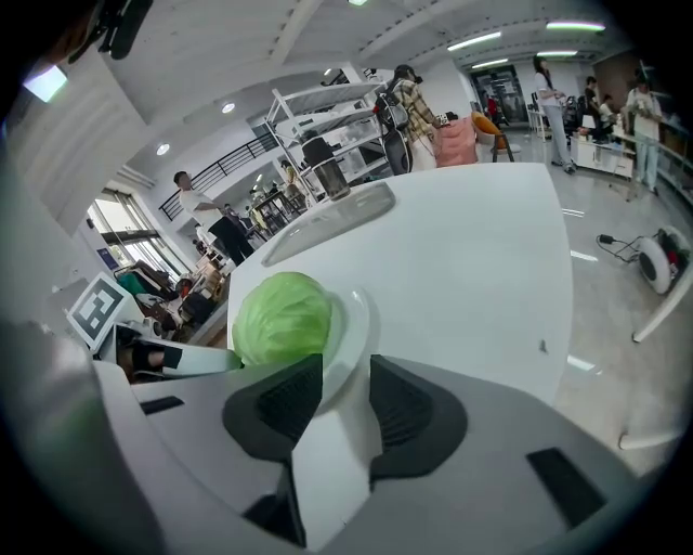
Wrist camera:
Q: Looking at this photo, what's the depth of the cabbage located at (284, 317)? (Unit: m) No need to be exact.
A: 0.11 meters
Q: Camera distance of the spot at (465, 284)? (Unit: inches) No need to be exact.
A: 5 inches
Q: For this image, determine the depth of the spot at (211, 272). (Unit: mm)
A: 2626 millimeters
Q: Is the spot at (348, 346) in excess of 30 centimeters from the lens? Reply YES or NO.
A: NO
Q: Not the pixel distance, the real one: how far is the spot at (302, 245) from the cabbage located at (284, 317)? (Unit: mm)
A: 264 millimeters
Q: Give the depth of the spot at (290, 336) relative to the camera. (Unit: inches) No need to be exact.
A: 4 inches
